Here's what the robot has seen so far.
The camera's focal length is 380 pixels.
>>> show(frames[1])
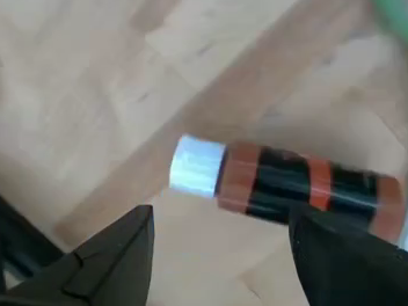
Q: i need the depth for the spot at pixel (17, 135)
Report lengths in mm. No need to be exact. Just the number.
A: 220
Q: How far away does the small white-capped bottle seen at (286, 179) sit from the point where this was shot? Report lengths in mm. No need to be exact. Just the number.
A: 172
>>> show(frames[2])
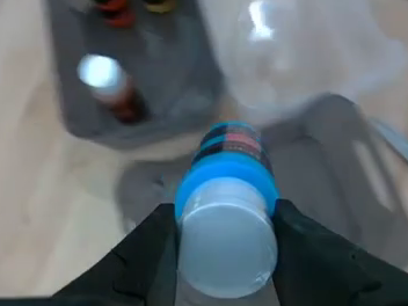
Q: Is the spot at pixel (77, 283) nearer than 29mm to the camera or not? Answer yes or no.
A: No
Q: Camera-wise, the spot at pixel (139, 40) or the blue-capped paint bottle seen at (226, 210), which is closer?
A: blue-capped paint bottle seen at (226, 210)
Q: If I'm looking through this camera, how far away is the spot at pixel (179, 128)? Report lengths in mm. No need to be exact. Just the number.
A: 352
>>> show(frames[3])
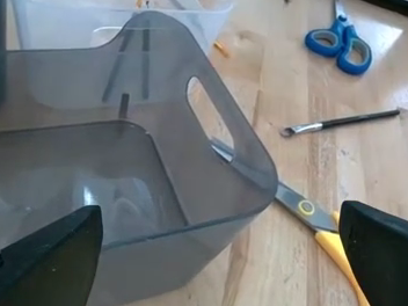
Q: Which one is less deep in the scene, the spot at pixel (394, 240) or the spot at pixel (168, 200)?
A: spot at pixel (394, 240)
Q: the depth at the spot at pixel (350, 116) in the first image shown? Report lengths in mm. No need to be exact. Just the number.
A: 193
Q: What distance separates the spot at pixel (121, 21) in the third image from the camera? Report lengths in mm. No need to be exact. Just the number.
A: 232
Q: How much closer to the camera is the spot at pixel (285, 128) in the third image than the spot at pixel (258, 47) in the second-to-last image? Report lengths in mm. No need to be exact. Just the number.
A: 90
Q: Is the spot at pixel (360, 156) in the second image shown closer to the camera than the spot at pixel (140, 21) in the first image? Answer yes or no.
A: No
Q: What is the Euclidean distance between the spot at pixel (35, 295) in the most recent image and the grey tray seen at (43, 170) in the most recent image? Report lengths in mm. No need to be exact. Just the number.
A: 172
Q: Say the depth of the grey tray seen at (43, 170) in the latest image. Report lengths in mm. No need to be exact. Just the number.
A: 226
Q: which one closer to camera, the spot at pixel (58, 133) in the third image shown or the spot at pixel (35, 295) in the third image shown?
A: spot at pixel (35, 295) in the third image shown
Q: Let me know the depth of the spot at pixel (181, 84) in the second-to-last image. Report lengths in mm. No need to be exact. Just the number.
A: 401
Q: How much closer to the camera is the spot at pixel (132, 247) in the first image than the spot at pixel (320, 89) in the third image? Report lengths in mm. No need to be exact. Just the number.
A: 293
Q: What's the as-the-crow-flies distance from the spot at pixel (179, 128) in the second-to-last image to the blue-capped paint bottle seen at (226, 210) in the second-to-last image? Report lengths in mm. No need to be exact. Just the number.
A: 258
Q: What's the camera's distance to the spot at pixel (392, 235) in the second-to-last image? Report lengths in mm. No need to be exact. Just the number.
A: 334
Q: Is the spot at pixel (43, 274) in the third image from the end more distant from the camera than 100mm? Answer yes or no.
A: No
